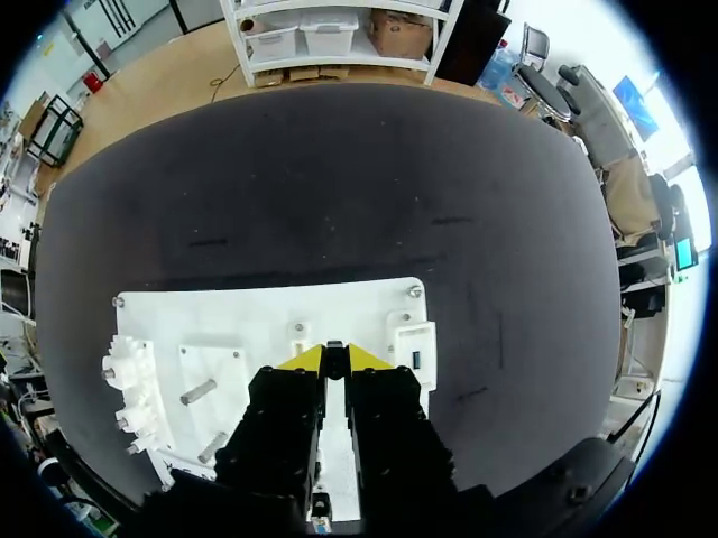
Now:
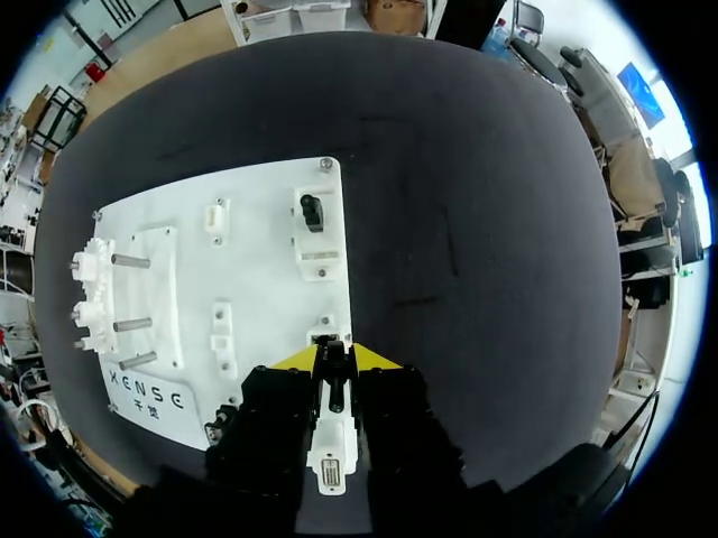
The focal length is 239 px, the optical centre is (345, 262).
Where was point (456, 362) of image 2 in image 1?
[494, 427]
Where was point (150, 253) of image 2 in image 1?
[215, 374]
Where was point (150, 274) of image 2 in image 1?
[219, 394]
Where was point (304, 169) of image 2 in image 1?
[390, 293]
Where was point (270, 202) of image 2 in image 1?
[359, 329]
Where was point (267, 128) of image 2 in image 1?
[336, 229]
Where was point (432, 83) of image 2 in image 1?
[488, 168]
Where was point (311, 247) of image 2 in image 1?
hidden
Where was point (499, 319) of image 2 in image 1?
[526, 391]
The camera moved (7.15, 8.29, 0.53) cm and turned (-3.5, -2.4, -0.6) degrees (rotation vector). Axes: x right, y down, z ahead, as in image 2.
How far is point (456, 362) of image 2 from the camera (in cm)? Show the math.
Match in image 1: (494, 427)
Lens distortion: too large to triangulate
Depth by eye: about 16.4 cm
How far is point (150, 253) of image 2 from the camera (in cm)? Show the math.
Match in image 1: (215, 374)
Lens distortion: too large to triangulate
Depth by eye: about 15.3 cm
